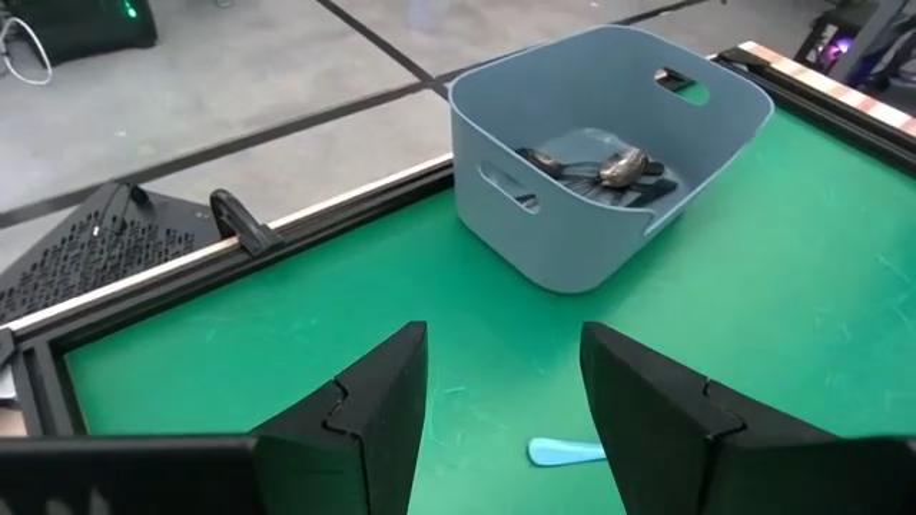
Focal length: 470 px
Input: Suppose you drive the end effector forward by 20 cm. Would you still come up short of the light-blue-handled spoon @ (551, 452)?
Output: no
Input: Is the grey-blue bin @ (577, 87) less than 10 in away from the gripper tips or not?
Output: no
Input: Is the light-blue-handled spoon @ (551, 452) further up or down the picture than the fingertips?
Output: down
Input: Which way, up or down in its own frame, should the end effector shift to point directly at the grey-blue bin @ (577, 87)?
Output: up
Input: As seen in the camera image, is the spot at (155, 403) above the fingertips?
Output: no
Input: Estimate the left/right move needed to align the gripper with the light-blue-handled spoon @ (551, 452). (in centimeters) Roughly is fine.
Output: 5 cm to the right
